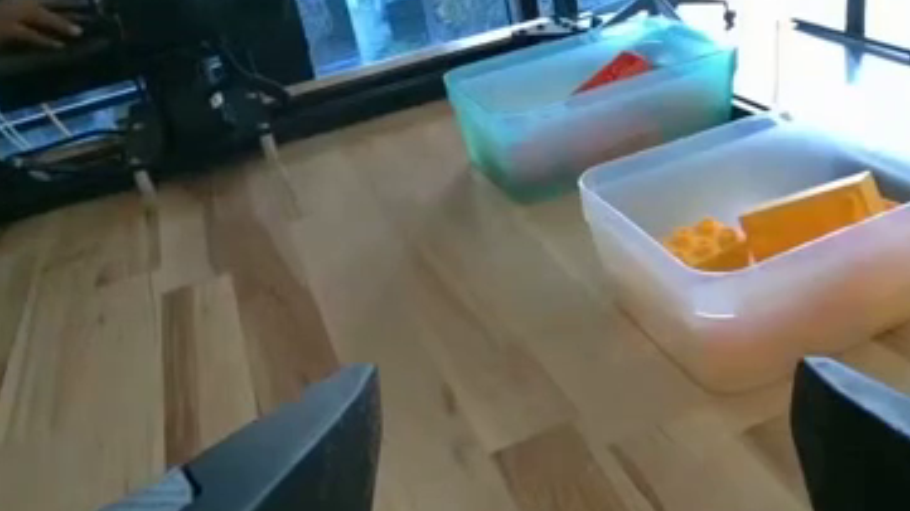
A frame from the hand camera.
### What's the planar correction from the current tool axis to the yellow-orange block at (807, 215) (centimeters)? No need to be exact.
13 right, 7 down

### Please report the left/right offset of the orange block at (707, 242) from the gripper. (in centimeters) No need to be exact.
9 right

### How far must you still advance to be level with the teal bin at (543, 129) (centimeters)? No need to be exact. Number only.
42

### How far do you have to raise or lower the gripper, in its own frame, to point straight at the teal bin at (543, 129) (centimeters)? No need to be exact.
5 down

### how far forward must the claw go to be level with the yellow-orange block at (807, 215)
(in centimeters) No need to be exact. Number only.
29

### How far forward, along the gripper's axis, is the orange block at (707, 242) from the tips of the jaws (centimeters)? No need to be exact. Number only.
30

